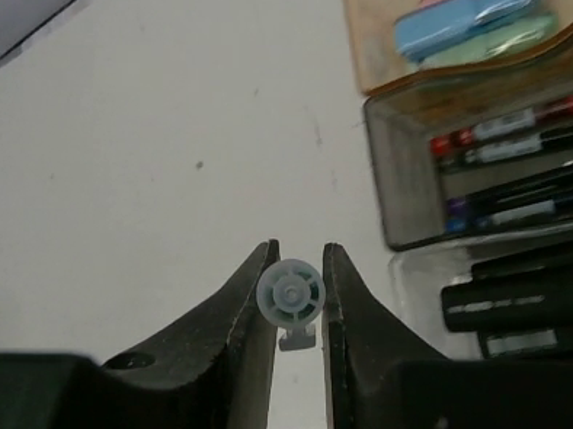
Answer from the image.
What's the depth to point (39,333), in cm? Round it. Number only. 55
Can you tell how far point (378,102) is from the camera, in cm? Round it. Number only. 29
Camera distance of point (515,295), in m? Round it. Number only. 0.26
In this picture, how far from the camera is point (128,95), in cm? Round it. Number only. 52
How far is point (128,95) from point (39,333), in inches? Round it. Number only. 9
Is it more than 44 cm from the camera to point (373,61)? No
